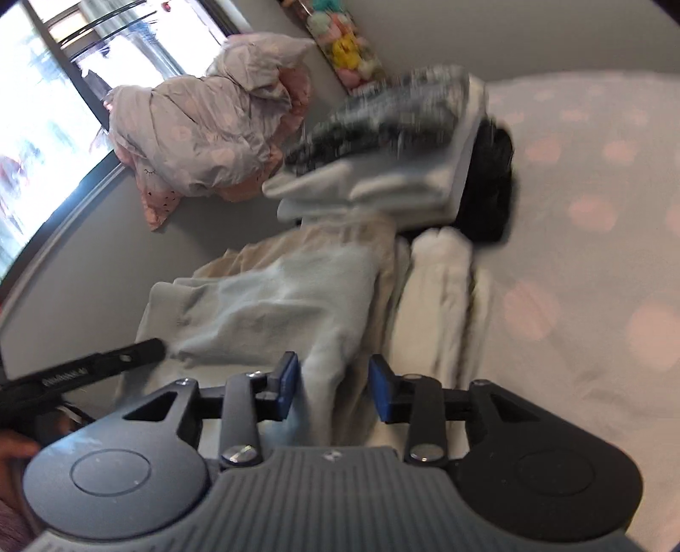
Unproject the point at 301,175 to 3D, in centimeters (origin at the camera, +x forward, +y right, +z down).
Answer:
(39.1, -4.5, -14.3)

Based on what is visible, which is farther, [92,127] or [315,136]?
[92,127]

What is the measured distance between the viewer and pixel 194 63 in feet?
6.04

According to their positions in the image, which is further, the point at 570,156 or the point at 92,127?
the point at 92,127

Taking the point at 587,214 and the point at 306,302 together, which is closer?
the point at 306,302

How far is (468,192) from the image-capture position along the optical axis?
1.062 ft

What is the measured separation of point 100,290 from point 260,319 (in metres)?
1.06

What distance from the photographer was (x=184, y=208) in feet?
3.56

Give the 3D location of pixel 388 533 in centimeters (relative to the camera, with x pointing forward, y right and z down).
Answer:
(3.6, 0.8, 3.7)

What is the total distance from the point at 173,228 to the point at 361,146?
3.256ft

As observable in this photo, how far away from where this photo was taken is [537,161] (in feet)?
1.35

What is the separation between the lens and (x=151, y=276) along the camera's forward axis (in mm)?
1024

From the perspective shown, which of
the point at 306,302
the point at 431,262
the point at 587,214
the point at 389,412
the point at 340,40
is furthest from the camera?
the point at 340,40

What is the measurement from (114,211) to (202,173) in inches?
16.51

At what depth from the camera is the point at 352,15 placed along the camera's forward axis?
4.266ft

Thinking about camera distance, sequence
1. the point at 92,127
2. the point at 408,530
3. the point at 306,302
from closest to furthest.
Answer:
1. the point at 408,530
2. the point at 306,302
3. the point at 92,127

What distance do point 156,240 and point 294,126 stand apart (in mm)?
805

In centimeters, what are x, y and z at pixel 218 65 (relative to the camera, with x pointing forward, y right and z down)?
(104.7, -50.4, -94.6)

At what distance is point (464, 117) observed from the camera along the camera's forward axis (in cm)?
29.3

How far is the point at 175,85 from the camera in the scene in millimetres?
863

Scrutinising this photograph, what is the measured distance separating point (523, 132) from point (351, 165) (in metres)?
0.42

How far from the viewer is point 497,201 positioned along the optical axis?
0.33 m

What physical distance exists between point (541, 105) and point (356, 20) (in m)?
1.41
